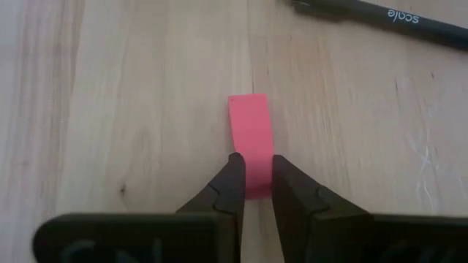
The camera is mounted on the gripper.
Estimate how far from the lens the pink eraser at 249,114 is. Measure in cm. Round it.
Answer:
12
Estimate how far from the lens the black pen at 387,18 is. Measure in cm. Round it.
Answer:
13
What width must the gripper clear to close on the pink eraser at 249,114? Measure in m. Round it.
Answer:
0.02
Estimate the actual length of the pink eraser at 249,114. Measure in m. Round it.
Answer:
0.05
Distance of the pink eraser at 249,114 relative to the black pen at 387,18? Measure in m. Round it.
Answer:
0.10
